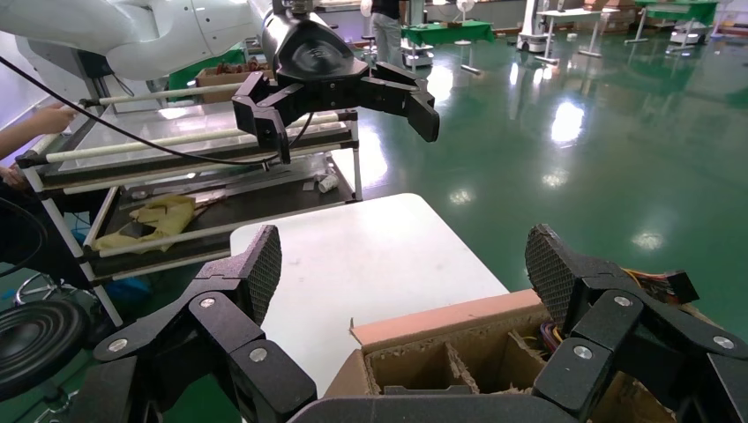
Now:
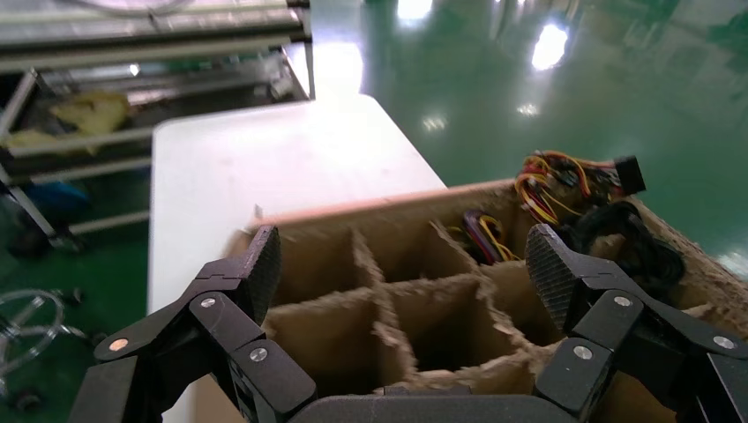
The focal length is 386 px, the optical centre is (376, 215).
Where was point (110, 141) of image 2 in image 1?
[181, 240]
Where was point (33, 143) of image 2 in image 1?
[118, 245]
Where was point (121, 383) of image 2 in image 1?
on the gripper
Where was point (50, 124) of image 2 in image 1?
[130, 227]
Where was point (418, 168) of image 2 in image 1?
[470, 263]
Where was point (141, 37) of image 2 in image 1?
[214, 150]
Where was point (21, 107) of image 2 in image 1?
[106, 213]
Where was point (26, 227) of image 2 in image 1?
[98, 320]
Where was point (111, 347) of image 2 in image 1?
on the gripper
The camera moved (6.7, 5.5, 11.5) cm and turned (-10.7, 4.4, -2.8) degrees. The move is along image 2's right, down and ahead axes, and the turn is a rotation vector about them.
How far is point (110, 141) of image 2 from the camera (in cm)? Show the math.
Match in image 1: (181, 240)
Lens distortion: small
Without the rotation = (181, 240) rotated by (10.7, -4.4, 2.8) degrees = (141, 156)
Parallax in x = 141 - 110 = 31 px
Pixels from centre = 141 - 376 = -235 px
Depth = (focal length × move right - pixels from centre × move ahead) / parallax = (386 × 6.7 - (-235) × 11.5) / 31 = (2586.2 - (-2702.5)) / 31 = 5288.7 / 31 = 170.6 cm
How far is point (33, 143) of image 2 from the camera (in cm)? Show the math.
Match in image 1: (118, 245)
Lens distortion: small
Without the rotation = (118, 245) rotated by (10.7, -4.4, 2.8) degrees = (71, 158)
Parallax in x = 71 - 33 = 38 px
Pixels from centre = 71 - 376 = -305 px
Depth = (focal length × move right - pixels from centre × move ahead) / parallax = (386 × 6.7 - (-305) × 11.5) / 38 = (2586.2 - (-3507.5)) / 38 = 6093.7 / 38 = 160.4 cm
